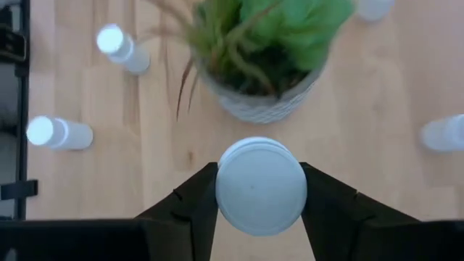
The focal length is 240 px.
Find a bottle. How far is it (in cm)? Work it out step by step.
Position in the image: (117, 46)
Edges: (112, 61), (133, 40)
Size in pixels = sqrt((133 - 112)^2 + (61 - 40)^2) = 30 px
True size ≈ 4.0 cm
Distance from the camera = focal length * true size / size in pixels = 240 * 4.0 / 30 = 32.0 cm
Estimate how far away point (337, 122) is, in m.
0.323
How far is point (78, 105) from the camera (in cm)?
36.5
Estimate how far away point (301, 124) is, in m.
0.328
